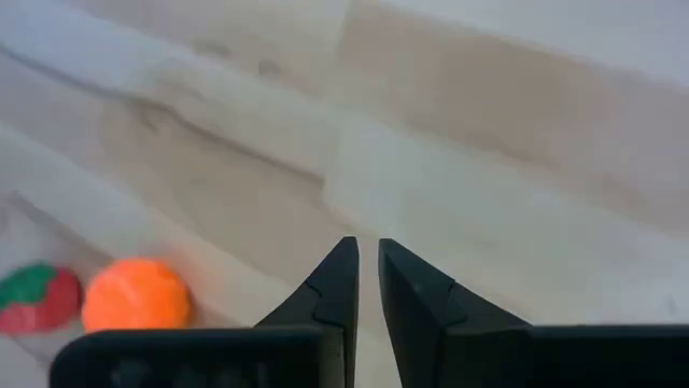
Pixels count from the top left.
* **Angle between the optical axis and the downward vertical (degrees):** 23
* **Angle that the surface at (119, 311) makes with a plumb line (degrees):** 71
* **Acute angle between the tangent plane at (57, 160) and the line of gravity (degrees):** 90
